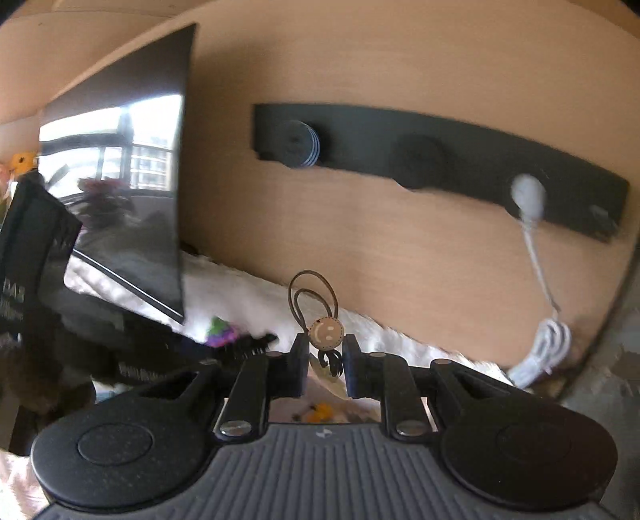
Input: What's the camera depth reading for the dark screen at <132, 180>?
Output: 38.7 centimetres
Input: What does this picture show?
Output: It shows a black gripper in front of a wood panel with a black power strip, a white plug and a glossy dark screen.
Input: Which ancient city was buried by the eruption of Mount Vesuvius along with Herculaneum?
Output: Pompeii
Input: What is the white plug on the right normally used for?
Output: It connects an electrical device to a power supply.
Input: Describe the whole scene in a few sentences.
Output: A black gripper reaches toward a light wood panel, with a looped dark cord and a small round tan piece near its jaws. A black strip on the panel holds round black sockets and a white plug with a bundled white cable. On the left, a glossy dark screen reflects a bright window, and pale fabric lies below it.
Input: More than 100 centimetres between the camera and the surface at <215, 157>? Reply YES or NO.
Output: NO
